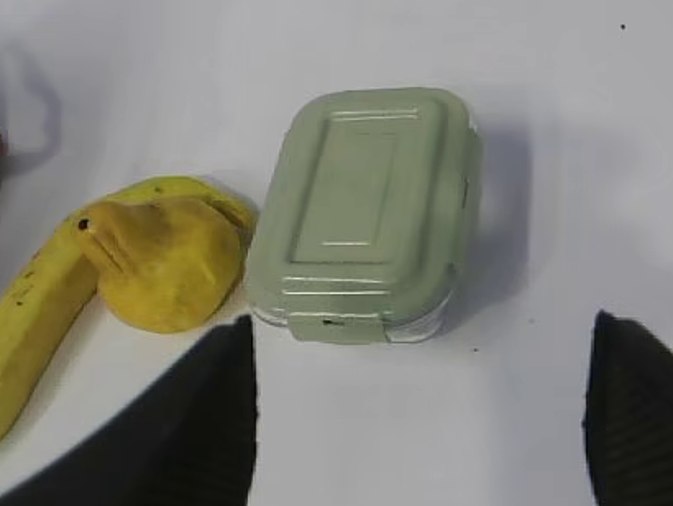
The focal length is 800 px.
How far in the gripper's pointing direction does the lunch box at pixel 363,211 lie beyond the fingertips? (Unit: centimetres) 25.3 cm
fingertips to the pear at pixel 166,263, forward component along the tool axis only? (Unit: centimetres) 25.8 cm
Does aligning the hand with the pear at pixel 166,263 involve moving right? no
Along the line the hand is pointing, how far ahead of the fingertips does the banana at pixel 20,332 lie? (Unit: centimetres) 26.4 cm
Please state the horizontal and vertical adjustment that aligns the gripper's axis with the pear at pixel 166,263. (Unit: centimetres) left: 12.1 cm and down: 12.0 cm
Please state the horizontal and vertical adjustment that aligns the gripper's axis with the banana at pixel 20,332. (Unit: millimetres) left: 203 mm and down: 163 mm
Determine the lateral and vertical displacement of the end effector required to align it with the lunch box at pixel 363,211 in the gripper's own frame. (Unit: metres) left: 0.022 m and down: 0.090 m
